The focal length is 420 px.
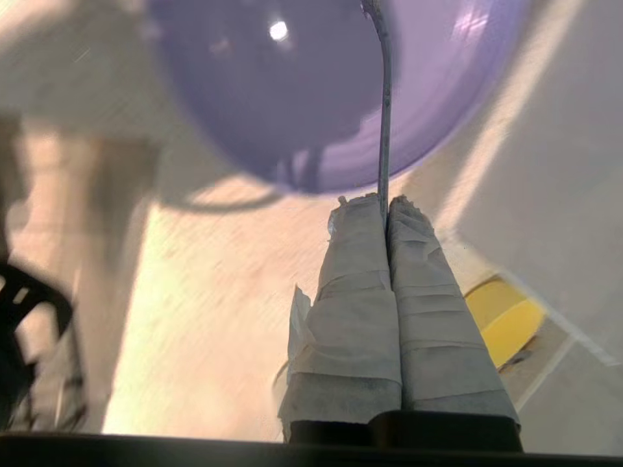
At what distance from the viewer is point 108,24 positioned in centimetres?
17.6

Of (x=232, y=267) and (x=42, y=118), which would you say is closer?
(x=42, y=118)

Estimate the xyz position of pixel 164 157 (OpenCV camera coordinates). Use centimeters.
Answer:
(-7.4, -3.8, 21.6)

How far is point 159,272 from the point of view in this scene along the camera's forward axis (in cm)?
24.9

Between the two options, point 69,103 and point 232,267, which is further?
point 232,267

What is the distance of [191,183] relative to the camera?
229 mm

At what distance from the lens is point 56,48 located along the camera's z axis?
17.3 cm

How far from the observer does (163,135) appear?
21.0cm

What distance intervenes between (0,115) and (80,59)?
40 mm

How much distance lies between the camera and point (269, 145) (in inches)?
9.15

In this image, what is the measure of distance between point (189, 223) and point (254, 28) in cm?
10.8

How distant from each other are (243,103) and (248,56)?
0.90 inches

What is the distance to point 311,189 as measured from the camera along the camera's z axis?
23.7 centimetres

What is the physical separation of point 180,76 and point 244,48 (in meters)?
0.037

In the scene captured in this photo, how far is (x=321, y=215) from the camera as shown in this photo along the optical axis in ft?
0.901

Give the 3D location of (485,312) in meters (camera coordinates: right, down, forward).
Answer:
(0.172, 0.078, 0.401)

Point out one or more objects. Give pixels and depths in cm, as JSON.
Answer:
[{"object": "lilac plate", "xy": [313, 96], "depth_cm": 23.1}]
